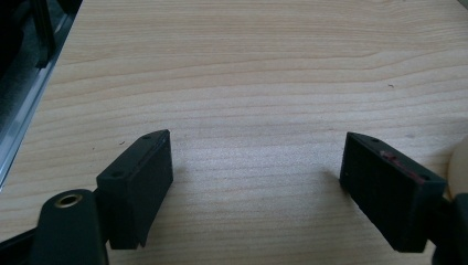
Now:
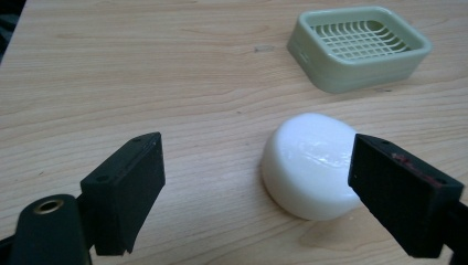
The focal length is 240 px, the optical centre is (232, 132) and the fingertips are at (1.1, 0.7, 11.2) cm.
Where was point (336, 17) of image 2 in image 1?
out of view
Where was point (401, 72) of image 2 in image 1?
out of view
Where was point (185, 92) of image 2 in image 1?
[308, 49]
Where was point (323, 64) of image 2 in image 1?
out of view
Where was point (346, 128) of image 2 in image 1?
out of view
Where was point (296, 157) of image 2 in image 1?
out of view
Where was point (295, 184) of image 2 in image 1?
out of view
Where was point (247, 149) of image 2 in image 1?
[412, 144]
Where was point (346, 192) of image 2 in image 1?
out of view
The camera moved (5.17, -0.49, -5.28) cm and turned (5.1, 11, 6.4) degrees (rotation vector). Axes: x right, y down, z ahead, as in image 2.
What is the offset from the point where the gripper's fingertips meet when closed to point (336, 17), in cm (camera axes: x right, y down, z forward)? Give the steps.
In image 1: out of view, so can't triangulate
Depth: about 25.0 cm
Right of the camera = (x - centre x) * depth / focal length = (336 - 232) * 25.0 / 240 = 10.8 cm
Down from the camera = (y - centre y) * depth / focal length = (17 - 132) * 25.0 / 240 = -12.0 cm
Offset = (right, down, depth) - fingertips = (10.8, -12.0, 25.0) - (1.1, 0.7, 11.2) = (9.7, -12.7, 13.8) cm
Would the fingertips close on that exact spot? no
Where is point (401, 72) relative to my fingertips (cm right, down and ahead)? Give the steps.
In image 1: out of view, so can't triangulate
Depth: about 23.4 cm
Right of the camera = (x - centre x) * depth / focal length = (401 - 232) * 23.4 / 240 = 16.5 cm
Down from the camera = (y - centre y) * depth / focal length = (72 - 132) * 23.4 / 240 = -5.8 cm
Offset = (right, down, depth) - fingertips = (16.5, -5.8, 23.4) - (1.1, 0.7, 11.2) = (15.4, -6.5, 12.2) cm
Would the fingertips close on that exact spot? no
